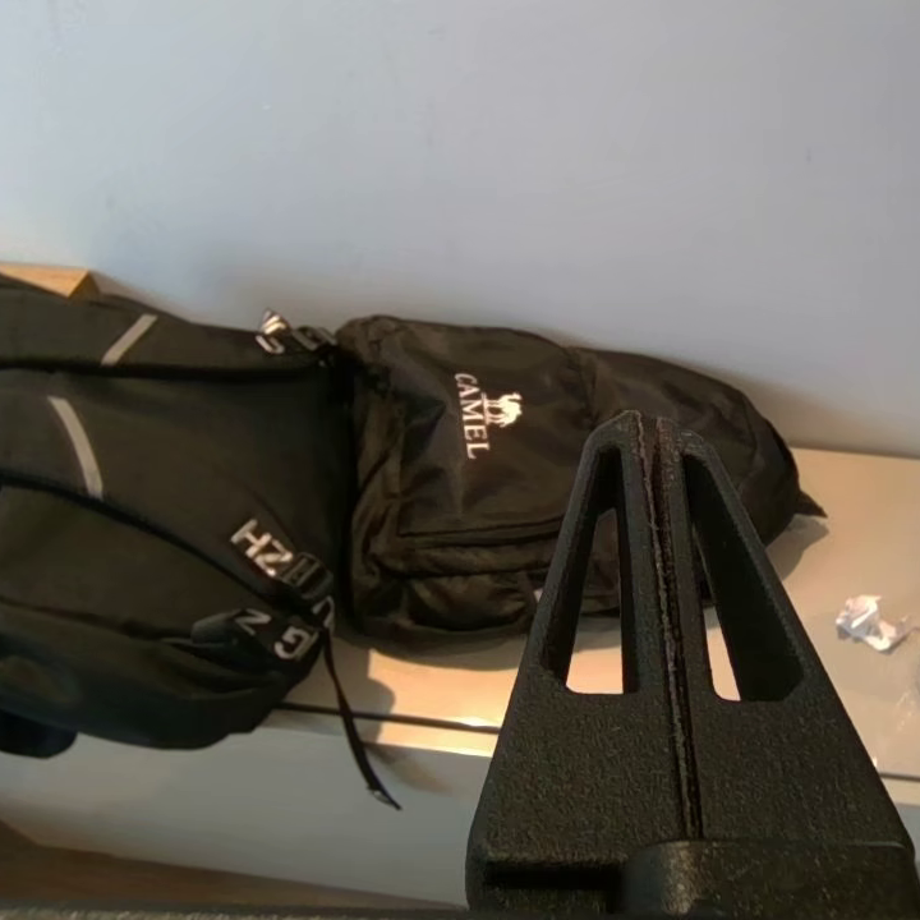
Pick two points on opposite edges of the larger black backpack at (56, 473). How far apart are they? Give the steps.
Physical span ≈ 34.8 cm
Endpoints: (56, 297), (56, 750)
Span in the image = 750 - 297 = 453 px
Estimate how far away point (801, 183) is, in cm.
64.5
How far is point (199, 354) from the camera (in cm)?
64.5
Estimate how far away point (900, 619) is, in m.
0.715
